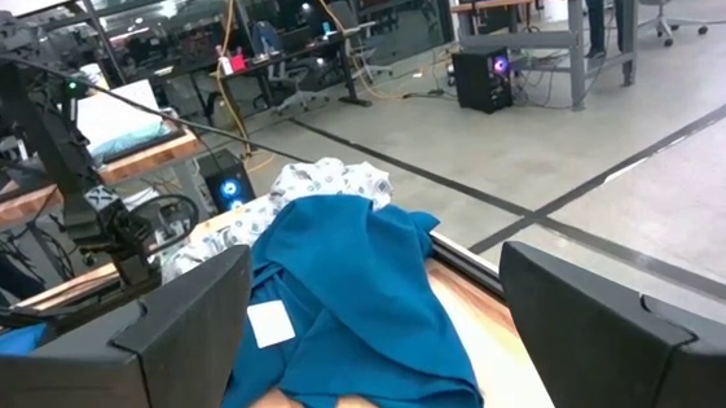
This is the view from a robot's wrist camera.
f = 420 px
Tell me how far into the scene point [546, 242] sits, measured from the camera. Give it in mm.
Around 1894 mm.
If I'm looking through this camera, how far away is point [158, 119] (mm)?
Around 1796 mm.
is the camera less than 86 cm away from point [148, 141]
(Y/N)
N
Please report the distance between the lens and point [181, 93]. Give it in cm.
Roughly 455.6 cm.
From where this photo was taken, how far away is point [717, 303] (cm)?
Around 141.5 cm.
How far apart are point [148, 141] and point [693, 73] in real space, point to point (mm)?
~3663 mm
